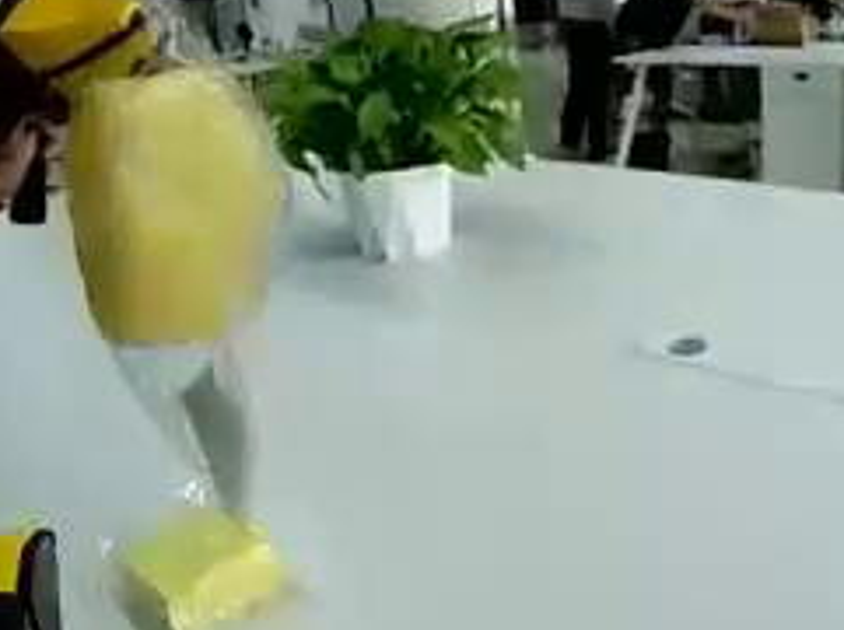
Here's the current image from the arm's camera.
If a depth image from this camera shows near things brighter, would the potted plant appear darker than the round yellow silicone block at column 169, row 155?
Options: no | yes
yes

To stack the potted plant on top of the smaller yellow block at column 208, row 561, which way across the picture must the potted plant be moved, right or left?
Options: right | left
left

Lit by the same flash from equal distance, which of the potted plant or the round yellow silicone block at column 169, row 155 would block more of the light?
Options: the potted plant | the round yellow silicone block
the potted plant

